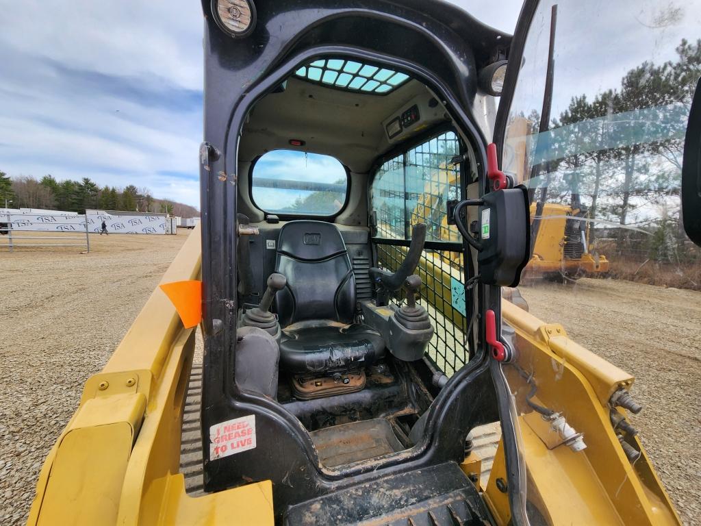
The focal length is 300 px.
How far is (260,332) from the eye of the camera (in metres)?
1.17

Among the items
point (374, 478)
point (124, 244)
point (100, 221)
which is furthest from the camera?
point (100, 221)

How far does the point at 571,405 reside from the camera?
3.53ft

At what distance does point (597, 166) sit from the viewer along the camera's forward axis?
2.17 feet

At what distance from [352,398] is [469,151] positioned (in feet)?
4.80

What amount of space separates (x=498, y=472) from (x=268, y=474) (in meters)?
0.89

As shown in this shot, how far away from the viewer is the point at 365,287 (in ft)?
8.36

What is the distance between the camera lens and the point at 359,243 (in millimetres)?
2662

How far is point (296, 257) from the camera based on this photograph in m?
2.30

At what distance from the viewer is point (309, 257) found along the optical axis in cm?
233

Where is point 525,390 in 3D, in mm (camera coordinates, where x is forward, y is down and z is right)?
(955, 407, 560)

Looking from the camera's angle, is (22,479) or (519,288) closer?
(519,288)

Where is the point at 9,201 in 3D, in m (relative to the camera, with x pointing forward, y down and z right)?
(33.88, -7.04, -38.70)

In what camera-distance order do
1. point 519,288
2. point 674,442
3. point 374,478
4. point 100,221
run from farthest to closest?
point 100,221, point 674,442, point 374,478, point 519,288

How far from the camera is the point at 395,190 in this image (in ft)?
7.72

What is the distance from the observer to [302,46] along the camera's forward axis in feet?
3.39

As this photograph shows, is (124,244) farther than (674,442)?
Yes

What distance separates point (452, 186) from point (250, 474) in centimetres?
160

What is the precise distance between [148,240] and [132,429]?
23.0 meters

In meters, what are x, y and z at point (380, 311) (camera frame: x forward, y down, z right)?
(2.05, 0.33, 0.20)

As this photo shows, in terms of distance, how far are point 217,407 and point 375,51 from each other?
139cm

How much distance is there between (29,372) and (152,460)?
374cm
